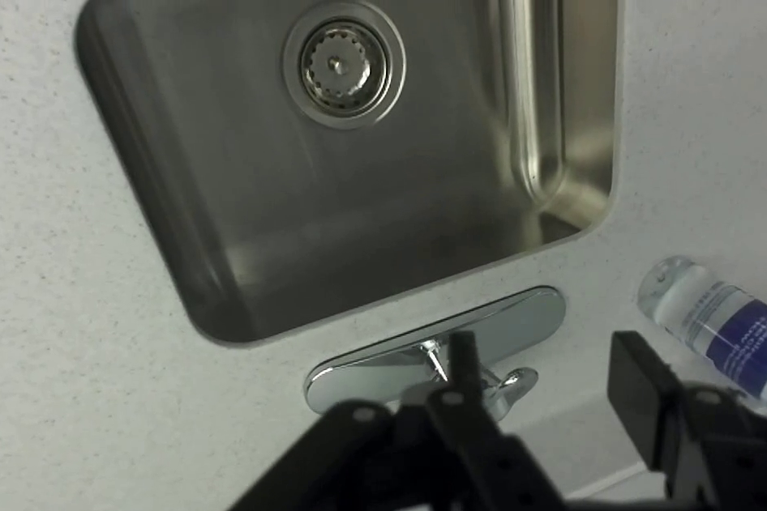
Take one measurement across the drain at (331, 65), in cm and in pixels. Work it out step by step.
Actual size ≈ 11.6 cm
Opposite edges: (283, 65), (404, 65)
Apparent size = 404 - 283 = 121 px
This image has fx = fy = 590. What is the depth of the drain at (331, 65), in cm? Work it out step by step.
Depth = focal length · actual size / apparent size = 590 · 11.6 / 121 = 56.6 cm
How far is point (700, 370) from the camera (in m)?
0.73
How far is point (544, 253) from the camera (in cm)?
54.6
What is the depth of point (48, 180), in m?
0.37
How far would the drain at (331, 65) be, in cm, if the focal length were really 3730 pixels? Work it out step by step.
Depth = focal length · actual size / apparent size = 3730 · 11.6 / 121 = 357.6 cm
